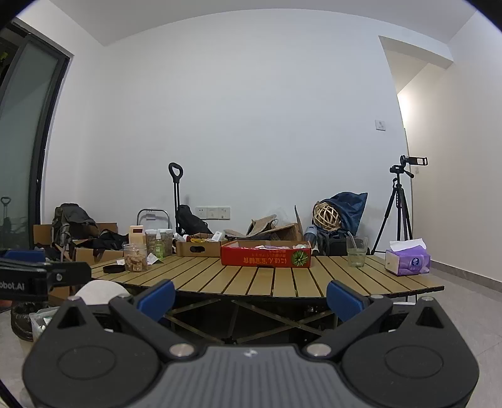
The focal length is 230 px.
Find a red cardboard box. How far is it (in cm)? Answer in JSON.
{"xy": [236, 252], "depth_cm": 84.4}
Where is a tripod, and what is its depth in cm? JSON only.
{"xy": [398, 170], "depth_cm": 122.5}
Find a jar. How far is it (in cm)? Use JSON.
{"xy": [135, 252], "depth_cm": 72.0}
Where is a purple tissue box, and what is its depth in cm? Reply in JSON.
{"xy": [412, 261], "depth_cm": 58.7}
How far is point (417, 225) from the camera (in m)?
2.492
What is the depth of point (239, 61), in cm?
158.0
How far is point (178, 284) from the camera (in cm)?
59.8
